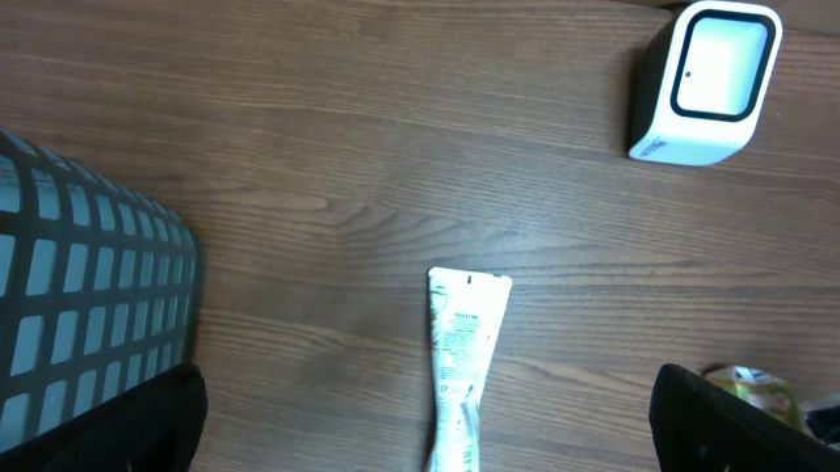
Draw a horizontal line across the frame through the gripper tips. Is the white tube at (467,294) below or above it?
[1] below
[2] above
2
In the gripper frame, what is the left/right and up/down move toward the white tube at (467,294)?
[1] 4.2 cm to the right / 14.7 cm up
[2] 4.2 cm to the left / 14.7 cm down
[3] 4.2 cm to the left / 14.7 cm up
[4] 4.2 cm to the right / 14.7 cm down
4
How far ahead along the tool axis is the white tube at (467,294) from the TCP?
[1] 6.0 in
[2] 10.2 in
2
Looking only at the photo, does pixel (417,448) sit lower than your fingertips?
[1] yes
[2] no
1
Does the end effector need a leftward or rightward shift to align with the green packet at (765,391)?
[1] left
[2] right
2
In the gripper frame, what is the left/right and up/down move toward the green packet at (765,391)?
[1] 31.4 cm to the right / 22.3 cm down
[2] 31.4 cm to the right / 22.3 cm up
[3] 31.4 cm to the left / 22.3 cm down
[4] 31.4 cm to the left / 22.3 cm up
1
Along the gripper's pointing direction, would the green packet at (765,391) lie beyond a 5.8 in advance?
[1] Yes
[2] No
1
